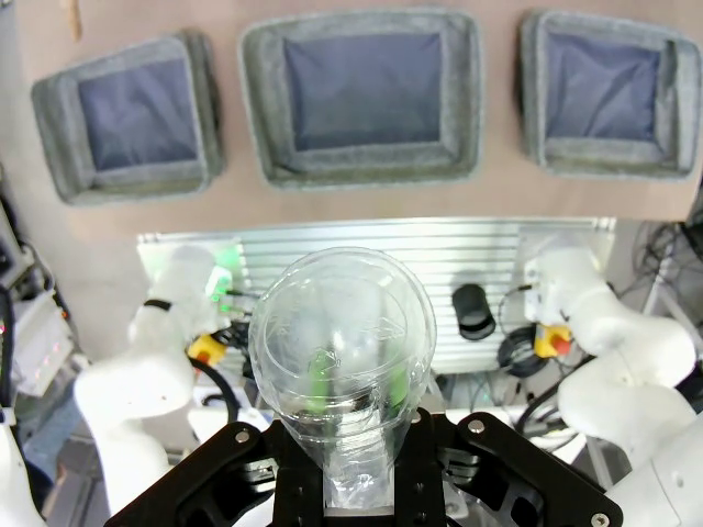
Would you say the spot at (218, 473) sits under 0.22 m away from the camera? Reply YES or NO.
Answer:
YES
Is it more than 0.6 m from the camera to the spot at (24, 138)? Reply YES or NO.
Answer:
YES
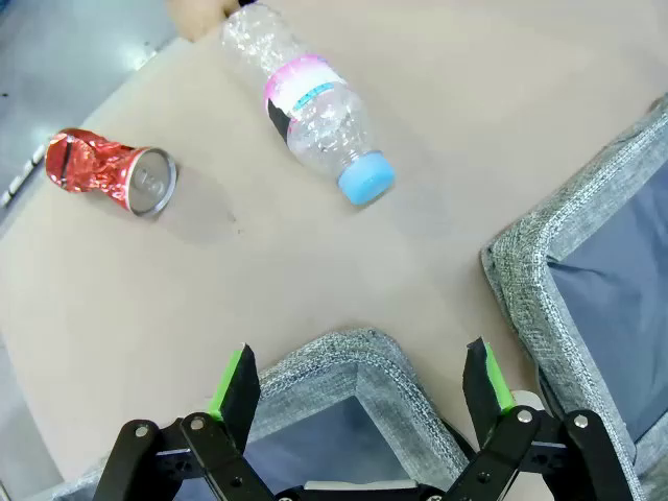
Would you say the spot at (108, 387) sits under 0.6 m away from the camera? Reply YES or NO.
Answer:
YES
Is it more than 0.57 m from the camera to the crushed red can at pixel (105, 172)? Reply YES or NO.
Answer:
NO
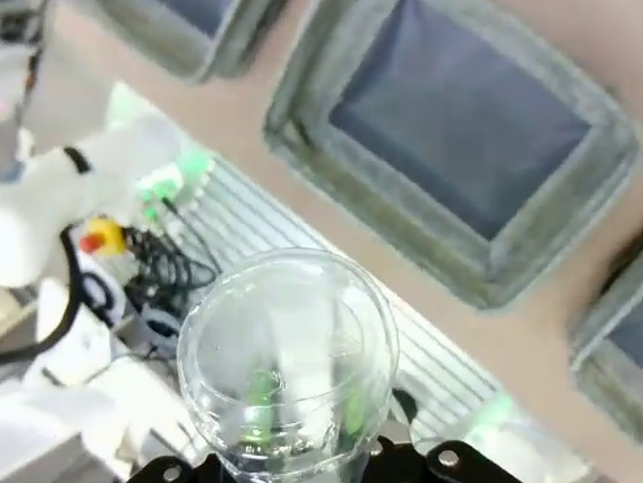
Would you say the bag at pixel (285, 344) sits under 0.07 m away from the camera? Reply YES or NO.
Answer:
NO
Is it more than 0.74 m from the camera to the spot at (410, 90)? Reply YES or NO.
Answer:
NO
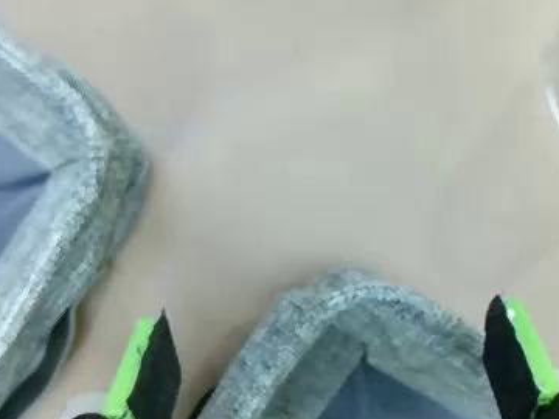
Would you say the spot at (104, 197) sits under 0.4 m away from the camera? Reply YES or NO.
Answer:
YES
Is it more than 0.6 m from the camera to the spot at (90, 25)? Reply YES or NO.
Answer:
NO
